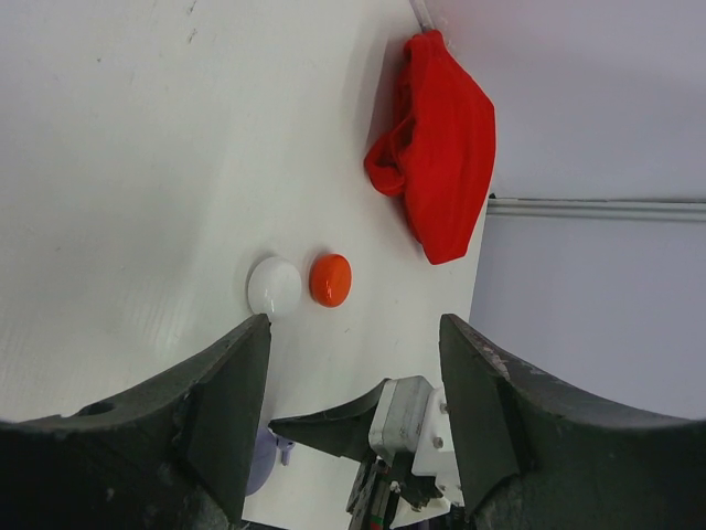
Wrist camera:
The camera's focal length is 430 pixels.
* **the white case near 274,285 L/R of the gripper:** left
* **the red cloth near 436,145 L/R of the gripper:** right
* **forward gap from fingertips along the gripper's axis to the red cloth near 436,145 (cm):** 29.8
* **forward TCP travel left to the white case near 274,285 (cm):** 10.7
